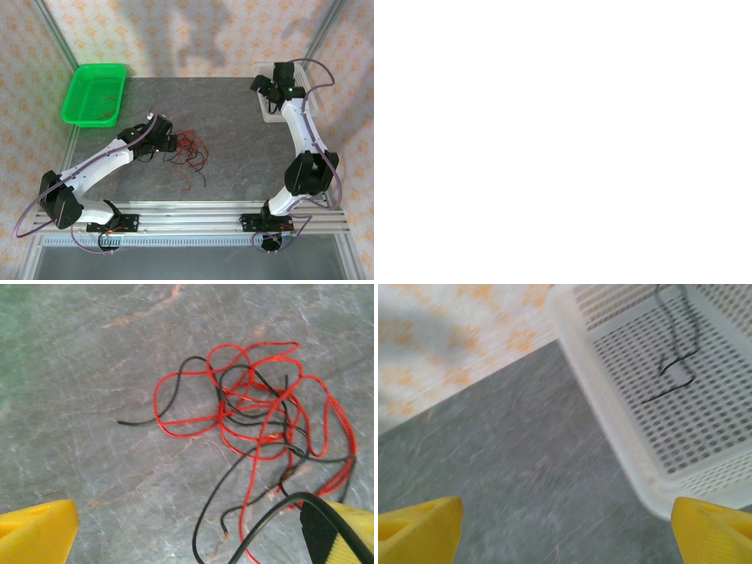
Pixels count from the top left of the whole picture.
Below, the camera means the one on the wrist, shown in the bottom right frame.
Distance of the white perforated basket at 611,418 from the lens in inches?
9.7 in

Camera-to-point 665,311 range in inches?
14.9 in

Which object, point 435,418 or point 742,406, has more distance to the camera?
point 435,418

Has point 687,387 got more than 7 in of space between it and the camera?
yes

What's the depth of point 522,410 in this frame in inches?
16.2 in

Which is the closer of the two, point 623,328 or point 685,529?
point 685,529

